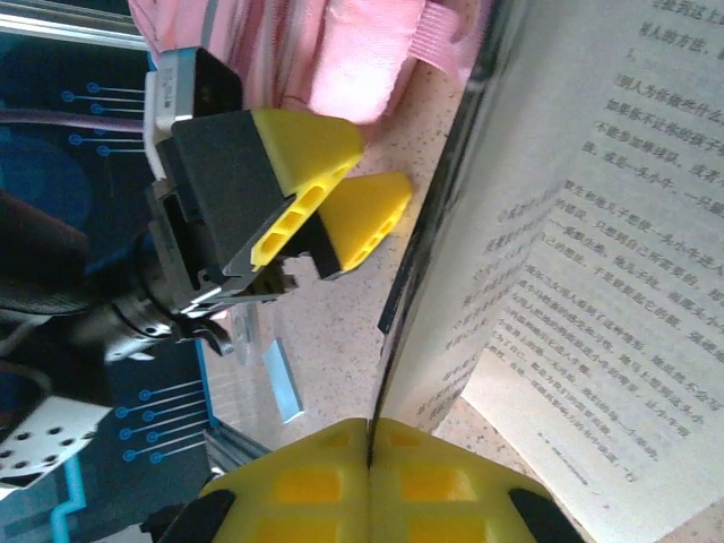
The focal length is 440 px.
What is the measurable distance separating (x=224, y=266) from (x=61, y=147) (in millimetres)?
757

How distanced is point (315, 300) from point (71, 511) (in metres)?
0.626

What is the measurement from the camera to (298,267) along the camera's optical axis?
38.7cm

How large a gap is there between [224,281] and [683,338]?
0.162 m

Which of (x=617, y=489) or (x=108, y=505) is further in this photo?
(x=108, y=505)

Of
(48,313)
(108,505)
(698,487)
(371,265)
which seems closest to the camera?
(698,487)

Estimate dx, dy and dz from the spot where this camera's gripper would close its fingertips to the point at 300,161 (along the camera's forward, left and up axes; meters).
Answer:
(0.060, 0.023, 0.074)

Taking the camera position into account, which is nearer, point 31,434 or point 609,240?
point 609,240

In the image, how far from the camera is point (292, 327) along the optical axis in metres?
0.418

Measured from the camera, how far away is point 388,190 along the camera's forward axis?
251 millimetres

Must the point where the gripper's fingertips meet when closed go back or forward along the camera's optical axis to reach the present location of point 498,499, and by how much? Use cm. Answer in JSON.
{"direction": "back", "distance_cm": 3.3}

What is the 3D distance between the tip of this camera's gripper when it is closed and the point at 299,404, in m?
0.348

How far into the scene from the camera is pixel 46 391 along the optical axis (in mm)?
218

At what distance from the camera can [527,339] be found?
201mm

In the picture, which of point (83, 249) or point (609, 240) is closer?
point (609, 240)

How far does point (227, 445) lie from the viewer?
0.683 meters

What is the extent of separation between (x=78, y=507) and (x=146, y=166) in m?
0.575

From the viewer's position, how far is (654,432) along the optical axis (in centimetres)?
16.0

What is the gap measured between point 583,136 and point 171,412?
0.803m

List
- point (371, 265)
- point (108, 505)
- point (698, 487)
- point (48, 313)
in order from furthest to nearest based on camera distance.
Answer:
point (108, 505), point (371, 265), point (48, 313), point (698, 487)

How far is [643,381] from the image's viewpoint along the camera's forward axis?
16.1 centimetres

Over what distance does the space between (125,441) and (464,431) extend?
2.267ft

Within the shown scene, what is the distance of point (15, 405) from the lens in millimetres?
215

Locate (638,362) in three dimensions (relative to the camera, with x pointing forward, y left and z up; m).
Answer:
(0.162, -0.101, -0.032)

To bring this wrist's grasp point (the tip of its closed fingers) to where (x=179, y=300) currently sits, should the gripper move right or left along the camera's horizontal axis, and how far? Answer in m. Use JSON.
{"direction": "left", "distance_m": 0.076}

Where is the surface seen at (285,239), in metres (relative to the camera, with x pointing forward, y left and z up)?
(0.173, 0.030, 0.014)

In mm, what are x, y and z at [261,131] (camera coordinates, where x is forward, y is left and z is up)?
(153, 35, 50)
